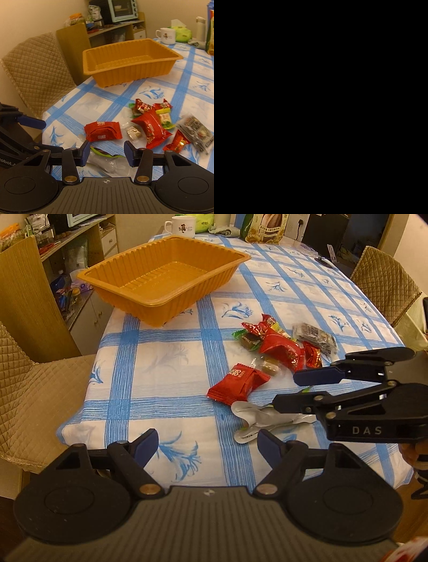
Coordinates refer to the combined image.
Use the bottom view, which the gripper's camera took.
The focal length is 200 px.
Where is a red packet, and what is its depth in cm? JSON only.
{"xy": [237, 385], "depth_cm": 21.2}
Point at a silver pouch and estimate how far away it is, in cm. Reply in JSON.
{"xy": [256, 417], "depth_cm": 20.0}
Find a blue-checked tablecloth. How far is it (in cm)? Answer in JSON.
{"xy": [166, 363], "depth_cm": 25.0}
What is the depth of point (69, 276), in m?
0.79
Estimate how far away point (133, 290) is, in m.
0.34
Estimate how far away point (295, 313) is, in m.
0.35
